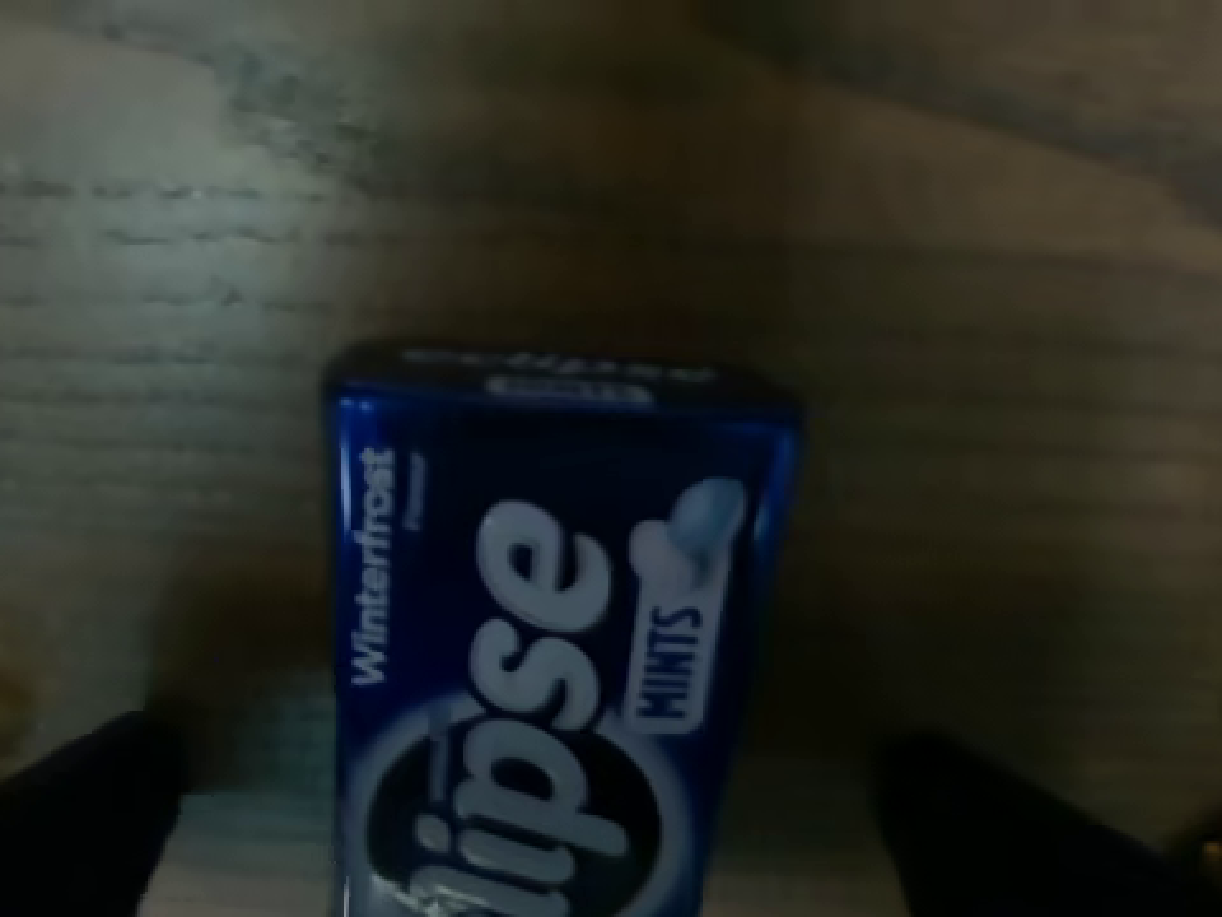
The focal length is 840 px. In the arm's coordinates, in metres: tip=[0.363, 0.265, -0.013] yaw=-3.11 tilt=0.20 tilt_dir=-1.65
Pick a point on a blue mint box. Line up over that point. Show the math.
Blue mint box: at (553, 689)
Where the gripper would land: (537, 722)
Offset right in the picture ≈ 0.001 m
Offset up in the picture ≈ 0.019 m
Picture right, in the arm's axes = (cos(yaw), sin(yaw)) = (cos(-3.11), sin(-3.11)) = (-1.000, -0.032)
Picture up, in the arm's axes = (-sin(yaw), cos(yaw)) = (0.032, -1.000)
Move = offset right · picture right + offset up · picture up = 0.001 · (-1.000, -0.032) + 0.019 · (0.032, -1.000) = (0.000, -0.019) m
Goal = tip + move = (0.363, 0.265) + (0.000, -0.019) = (0.363, 0.246) m
Length of the move = √(0.000² + (-0.019)²) = 0.019 m
Already lined up (within 0.02 m)? 0.019 < 0.02, so yes
